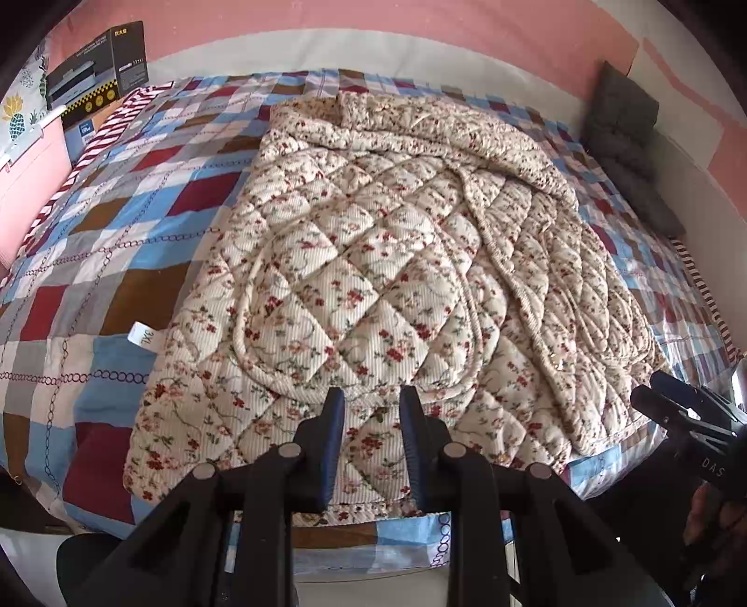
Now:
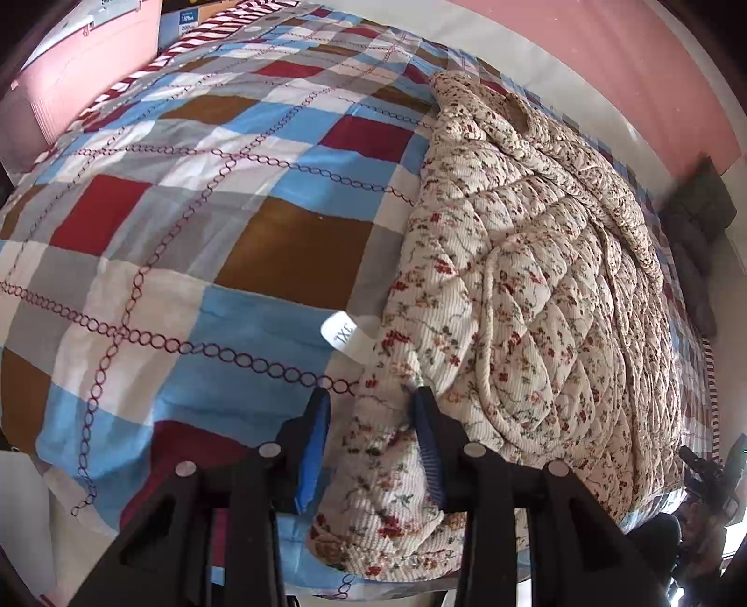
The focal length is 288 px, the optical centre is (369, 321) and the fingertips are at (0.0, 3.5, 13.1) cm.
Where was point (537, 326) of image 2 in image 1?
[305, 284]
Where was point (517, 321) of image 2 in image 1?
[276, 287]
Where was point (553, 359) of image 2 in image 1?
[324, 307]
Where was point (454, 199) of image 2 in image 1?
[242, 215]
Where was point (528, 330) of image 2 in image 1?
[292, 291]
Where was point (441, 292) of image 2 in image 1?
[208, 287]
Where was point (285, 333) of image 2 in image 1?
[129, 353]
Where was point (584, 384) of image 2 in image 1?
[387, 321]
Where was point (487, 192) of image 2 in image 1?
[284, 194]
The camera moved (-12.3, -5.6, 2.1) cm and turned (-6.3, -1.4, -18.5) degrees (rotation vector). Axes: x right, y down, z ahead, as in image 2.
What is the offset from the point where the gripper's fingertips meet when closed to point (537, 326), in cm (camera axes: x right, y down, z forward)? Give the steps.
Same point in image 1: (305, 284)
Lens distortion: too large to triangulate
Depth ≈ 14.9 cm
Right of the camera ≈ 9.9 cm
Down from the camera ≈ 0.3 cm
Offset = (right, down, depth) − fingertips = (9.9, 0.3, 14.9) − (0.0, 3.5, 13.1) = (9.9, -3.2, 1.8) cm
Between the fingers? no
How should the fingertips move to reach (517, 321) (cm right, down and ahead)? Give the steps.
Same point in image 1: (276, 287)
Lens distortion: too large to triangulate
Depth ≈ 14.5 cm
Right of the camera ≈ 8.2 cm
Down from the camera ≈ 0.0 cm
Offset = (right, down, depth) − fingertips = (8.2, 0.0, 14.5) − (0.0, 3.5, 13.1) = (8.2, -3.5, 1.4) cm
Between the fingers? no
